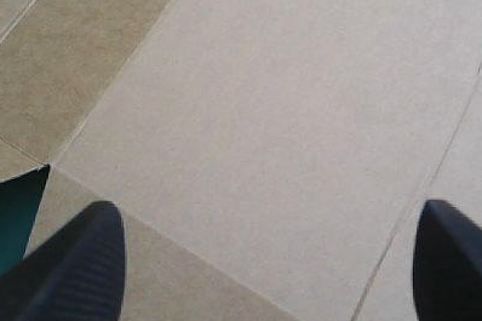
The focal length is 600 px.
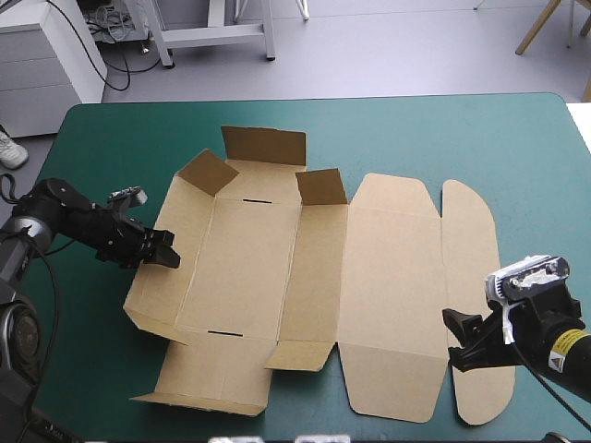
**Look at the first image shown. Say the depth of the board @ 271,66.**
I'd estimate 36.4 cm.

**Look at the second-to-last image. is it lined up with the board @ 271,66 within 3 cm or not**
no

